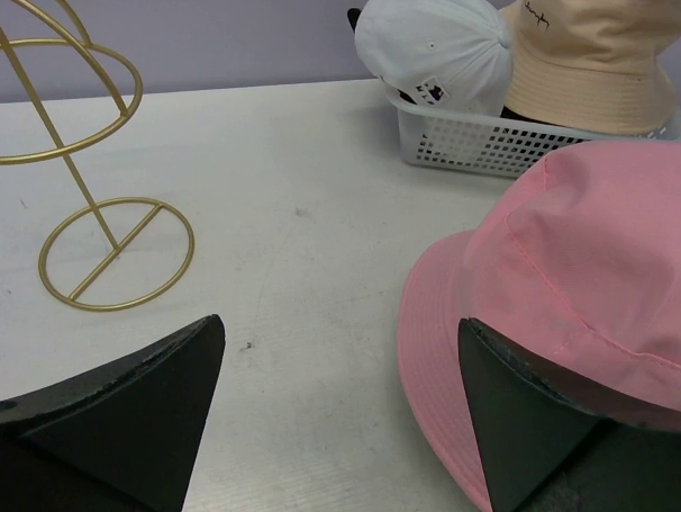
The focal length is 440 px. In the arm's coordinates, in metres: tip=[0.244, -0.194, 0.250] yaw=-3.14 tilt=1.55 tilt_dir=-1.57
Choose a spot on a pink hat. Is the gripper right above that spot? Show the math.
Pink hat: pixel (590, 266)
Where the gripper would land: (315, 488)
Error right in the picture ≈ 0.112 m
Error up in the picture ≈ 0.049 m
Picture right, in the arm's axes = (cos(yaw), sin(yaw)) = (cos(-3.14), sin(-3.14)) = (-1.000, -0.002)
Picture up, in the arm's axes = (-sin(yaw), cos(yaw)) = (0.002, -1.000)
Move = error right · picture right + error up · picture up = 0.112 · (-1.000, -0.002) + 0.049 · (0.002, -1.000) = (-0.112, -0.049) m
Goal = tip + move = (0.244, -0.194) + (-0.112, -0.049) = (0.132, -0.243) m
Distance to move = √((-0.112)² + (-0.049)²) = 0.122 m
Lined up (within 0.02 m)? 0.122 ≥ 0.02, so no
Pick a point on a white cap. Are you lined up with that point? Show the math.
White cap: pixel (441, 50)
Where the gripper would land: (315, 488)
Error right in the picture ≈ 0.088 m
Error up in the picture ≈ 0.354 m
Picture right, in the arm's axes = (cos(yaw), sin(yaw)) = (cos(-3.14), sin(-3.14)) = (-1.000, -0.002)
Picture up, in the arm's axes = (-sin(yaw), cos(yaw)) = (0.002, -1.000)
Move = error right · picture right + error up · picture up = 0.088 · (-1.000, -0.002) + 0.354 · (0.002, -1.000) = (-0.087, -0.354) m
Goal = tip + move = (0.244, -0.194) + (-0.087, -0.354) = (0.157, -0.548) m
Distance to move = √((-0.087)² + (-0.354)²) = 0.365 m
Lined up (within 0.02 m)? 0.365 ≥ 0.02, so no
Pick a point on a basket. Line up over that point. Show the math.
Basket: pixel (438, 138)
Where the gripper would land: (315, 488)
Error right in the picture ≈ 0.113 m
Error up in the picture ≈ 0.361 m
Picture right, in the arm's axes = (cos(yaw), sin(yaw)) = (cos(-3.14), sin(-3.14)) = (-1.000, -0.002)
Picture up, in the arm's axes = (-sin(yaw), cos(yaw)) = (0.002, -1.000)
Move = error right · picture right + error up · picture up = 0.113 · (-1.000, -0.002) + 0.361 · (0.002, -1.000) = (-0.112, -0.361) m
Goal = tip + move = (0.244, -0.194) + (-0.112, -0.361) = (0.132, -0.555) m
Distance to move = √((-0.112)² + (-0.361)²) = 0.378 m
Lined up already (within 0.02 m)? 0.378 ≥ 0.02, so no
